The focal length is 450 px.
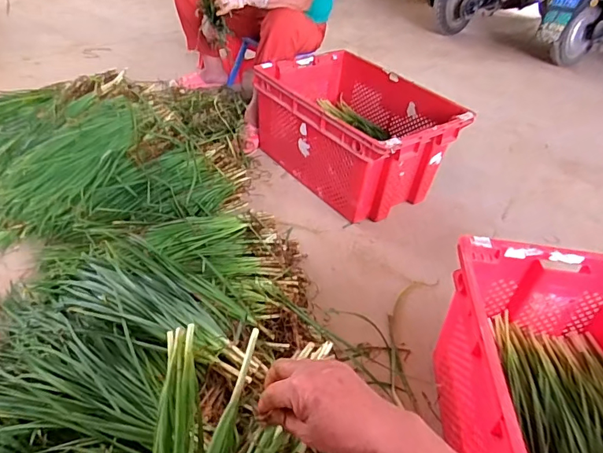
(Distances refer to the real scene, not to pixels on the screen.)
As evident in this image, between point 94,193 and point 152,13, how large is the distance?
1.551 meters

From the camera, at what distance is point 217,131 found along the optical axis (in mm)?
1598

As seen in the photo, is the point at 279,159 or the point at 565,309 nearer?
the point at 565,309

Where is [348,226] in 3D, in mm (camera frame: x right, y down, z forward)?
(142, 0, 1386)

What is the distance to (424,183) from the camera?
4.747ft

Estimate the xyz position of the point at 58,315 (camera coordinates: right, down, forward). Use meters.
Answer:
(-0.487, 0.177, 0.895)

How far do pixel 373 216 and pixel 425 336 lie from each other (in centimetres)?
41.5

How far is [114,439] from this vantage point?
0.725 metres

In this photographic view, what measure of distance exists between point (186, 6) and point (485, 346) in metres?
1.485

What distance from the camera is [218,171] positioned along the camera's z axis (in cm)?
137.0

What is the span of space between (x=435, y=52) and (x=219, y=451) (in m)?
2.366

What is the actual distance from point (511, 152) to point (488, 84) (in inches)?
20.39

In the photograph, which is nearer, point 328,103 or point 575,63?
point 328,103

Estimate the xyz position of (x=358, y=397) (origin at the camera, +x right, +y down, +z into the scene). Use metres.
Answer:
(0.046, 0.139, 0.371)

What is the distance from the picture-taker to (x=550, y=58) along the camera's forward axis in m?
2.308

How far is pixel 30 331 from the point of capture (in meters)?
0.905

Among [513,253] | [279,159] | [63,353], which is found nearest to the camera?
[63,353]

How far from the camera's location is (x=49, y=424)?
2.458ft

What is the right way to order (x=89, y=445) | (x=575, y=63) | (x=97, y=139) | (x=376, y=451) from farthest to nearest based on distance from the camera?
(x=575, y=63), (x=97, y=139), (x=89, y=445), (x=376, y=451)

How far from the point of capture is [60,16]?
2249 mm

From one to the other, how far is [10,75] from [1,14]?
0.678 meters

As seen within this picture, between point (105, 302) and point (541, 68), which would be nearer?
point (105, 302)

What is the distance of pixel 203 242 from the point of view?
1.029 meters
